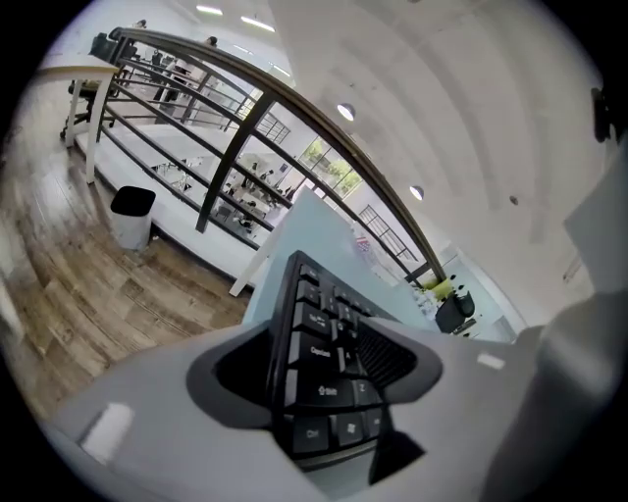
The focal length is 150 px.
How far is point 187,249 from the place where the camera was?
698mm

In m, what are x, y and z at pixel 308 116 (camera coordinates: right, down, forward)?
(-0.032, -0.523, 0.461)

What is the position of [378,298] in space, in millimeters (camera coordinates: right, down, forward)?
(142, 114, 319)

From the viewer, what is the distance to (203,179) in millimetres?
620

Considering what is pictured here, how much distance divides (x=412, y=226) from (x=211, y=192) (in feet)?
3.668

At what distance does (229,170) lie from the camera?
0.605m

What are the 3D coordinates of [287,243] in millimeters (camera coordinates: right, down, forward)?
(-40, -9, 205)

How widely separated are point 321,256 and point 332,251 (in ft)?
0.173

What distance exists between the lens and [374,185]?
2.076 feet

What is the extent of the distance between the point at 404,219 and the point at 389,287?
0.466m

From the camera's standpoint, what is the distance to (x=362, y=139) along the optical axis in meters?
4.541

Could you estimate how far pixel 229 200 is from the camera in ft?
2.280

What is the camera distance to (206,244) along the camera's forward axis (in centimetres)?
79.3

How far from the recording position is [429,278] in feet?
3.791

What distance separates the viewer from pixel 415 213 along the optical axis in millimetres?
4565
